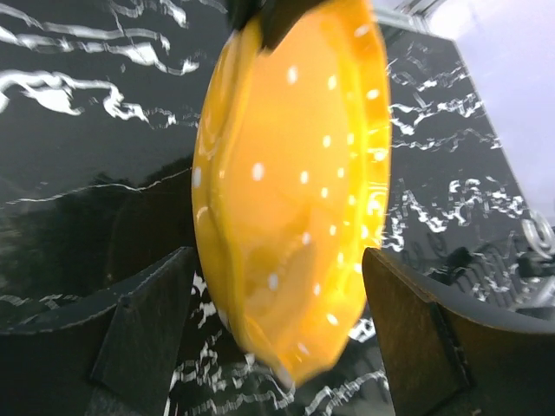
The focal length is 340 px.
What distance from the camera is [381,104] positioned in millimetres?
203

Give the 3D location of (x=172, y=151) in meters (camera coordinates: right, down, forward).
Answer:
(-0.064, -0.036, 0.201)

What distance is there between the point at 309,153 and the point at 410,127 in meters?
0.254

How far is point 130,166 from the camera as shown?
0.184 m

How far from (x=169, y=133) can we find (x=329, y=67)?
101 mm

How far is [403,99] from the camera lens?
0.381m

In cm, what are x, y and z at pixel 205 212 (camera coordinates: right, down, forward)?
(-2.5, 0.0, 11.4)

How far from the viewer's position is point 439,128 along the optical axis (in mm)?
411

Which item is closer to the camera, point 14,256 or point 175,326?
point 175,326

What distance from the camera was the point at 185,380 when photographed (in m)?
0.167

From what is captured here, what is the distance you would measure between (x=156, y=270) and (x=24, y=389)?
0.190 ft

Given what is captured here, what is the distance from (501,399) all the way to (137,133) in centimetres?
19.5

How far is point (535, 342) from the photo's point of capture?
0.049 m

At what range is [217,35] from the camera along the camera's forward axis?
0.249 m

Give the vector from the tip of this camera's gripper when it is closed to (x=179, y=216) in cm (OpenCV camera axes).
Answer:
(-5.5, -1.7, 4.3)

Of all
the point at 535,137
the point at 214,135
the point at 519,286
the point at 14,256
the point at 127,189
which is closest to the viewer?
the point at 214,135

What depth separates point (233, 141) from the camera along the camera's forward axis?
11.1cm

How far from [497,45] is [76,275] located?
59.3 centimetres

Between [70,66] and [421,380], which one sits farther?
[70,66]

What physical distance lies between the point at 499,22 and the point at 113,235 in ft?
1.895

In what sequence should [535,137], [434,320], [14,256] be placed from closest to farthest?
[434,320]
[14,256]
[535,137]

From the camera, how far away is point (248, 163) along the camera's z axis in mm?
127

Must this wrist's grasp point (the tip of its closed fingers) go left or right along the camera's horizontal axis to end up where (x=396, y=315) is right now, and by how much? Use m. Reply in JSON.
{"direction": "right", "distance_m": 0.038}

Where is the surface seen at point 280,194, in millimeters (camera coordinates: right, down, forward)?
(0, -7, 147)

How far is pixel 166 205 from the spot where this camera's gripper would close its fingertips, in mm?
77

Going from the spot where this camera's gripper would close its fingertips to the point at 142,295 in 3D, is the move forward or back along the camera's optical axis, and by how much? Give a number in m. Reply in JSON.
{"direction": "back", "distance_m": 0.055}

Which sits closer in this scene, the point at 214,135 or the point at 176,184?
the point at 214,135
